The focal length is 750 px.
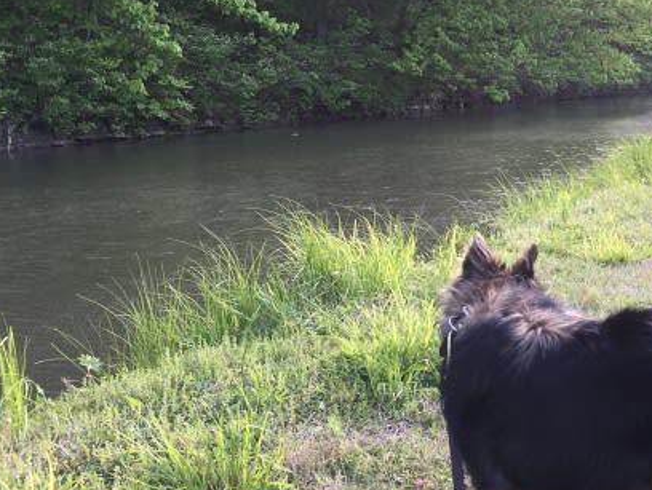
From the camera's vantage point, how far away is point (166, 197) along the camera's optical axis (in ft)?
41.7

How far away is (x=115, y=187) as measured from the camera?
13796 millimetres

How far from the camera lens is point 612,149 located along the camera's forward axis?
595 inches

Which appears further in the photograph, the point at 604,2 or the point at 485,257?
the point at 604,2

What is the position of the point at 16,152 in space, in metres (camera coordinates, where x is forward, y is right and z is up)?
(18.80, -7.17, 2.12)

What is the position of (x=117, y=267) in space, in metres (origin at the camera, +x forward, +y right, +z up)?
(8.64, -2.28, -0.27)

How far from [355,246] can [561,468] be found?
4.26 m

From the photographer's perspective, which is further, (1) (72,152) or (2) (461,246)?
(1) (72,152)

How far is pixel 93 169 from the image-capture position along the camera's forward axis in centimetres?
1589

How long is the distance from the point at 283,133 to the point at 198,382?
1814 cm

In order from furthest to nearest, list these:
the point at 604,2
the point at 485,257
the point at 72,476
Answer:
the point at 604,2, the point at 72,476, the point at 485,257

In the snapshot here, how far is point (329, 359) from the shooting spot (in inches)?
162

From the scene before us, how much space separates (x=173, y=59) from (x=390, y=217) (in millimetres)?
12821

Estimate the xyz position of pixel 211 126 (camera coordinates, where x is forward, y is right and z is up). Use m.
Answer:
(22.46, -3.22, 3.37)

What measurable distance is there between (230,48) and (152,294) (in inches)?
648

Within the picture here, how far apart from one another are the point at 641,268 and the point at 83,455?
4098 mm

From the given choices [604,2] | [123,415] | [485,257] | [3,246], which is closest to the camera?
[485,257]

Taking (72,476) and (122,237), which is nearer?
(72,476)

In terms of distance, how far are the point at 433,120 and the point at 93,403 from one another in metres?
21.7

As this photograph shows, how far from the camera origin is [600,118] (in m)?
23.9

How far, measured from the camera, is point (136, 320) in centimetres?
547

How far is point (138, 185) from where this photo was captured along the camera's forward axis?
45.6 ft

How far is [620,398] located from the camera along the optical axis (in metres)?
1.96
